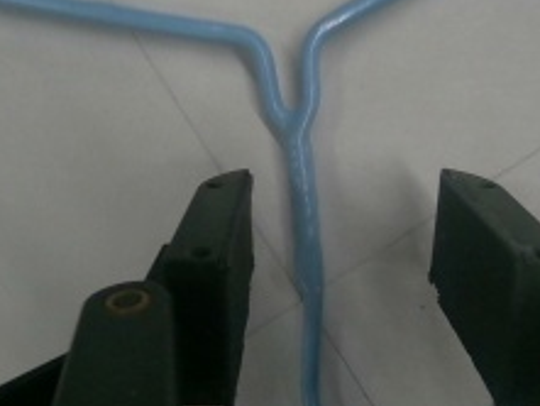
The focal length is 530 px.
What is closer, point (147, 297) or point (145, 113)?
point (147, 297)

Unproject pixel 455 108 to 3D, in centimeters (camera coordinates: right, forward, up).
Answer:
(4.1, 11.5, 2.1)

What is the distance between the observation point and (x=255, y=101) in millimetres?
118

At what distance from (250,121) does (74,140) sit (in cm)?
4.0

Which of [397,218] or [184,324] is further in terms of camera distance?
[397,218]

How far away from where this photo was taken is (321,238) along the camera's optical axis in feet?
0.390

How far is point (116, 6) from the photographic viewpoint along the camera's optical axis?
11.9 cm

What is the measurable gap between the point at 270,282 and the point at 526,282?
0.063 m

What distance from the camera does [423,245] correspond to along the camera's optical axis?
117mm

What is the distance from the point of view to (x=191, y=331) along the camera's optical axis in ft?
0.240

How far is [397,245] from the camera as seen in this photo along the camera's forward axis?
4.63 inches

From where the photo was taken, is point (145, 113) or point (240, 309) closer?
point (240, 309)

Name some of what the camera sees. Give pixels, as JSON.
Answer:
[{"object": "thin light-blue wire hanger", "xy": [304, 214]}]

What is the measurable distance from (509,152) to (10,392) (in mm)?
103

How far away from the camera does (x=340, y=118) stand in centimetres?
11.7

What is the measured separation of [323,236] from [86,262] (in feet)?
0.177

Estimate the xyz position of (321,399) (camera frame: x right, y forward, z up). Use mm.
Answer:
(12, 120, -44)

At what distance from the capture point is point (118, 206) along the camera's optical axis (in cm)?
12.2
